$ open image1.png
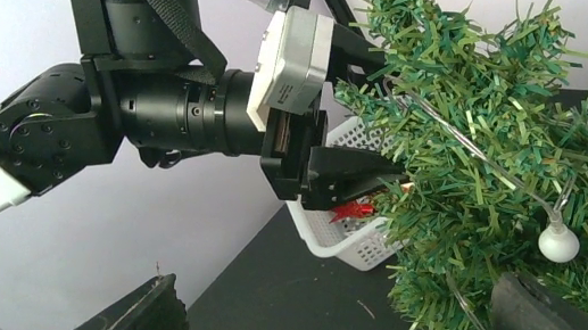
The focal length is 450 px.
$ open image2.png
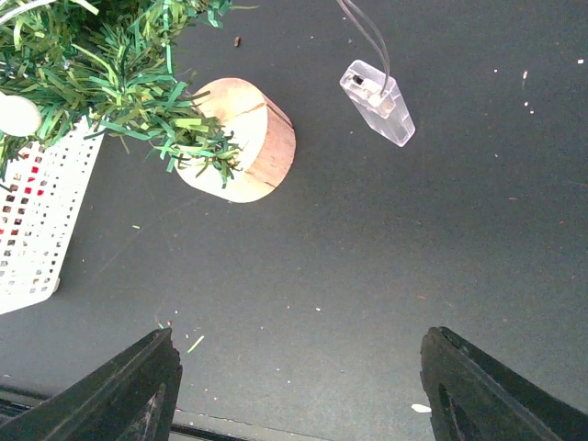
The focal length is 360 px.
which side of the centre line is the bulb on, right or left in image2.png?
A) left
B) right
A
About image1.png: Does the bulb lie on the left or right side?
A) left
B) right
B
